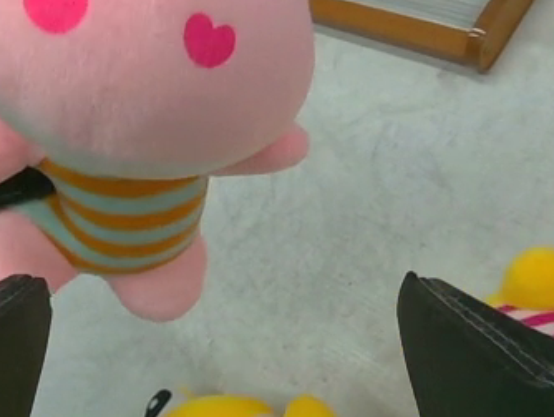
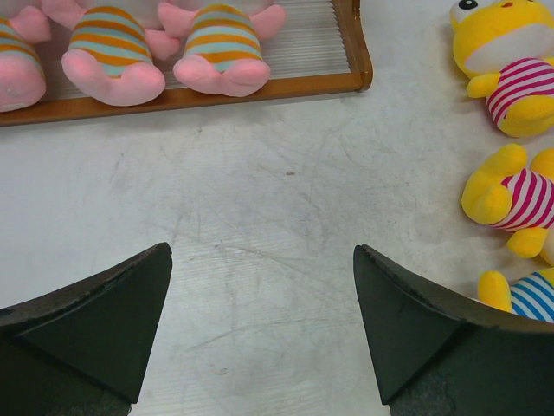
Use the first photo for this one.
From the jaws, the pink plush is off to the left as seen in the photo.
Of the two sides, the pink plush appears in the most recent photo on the left.
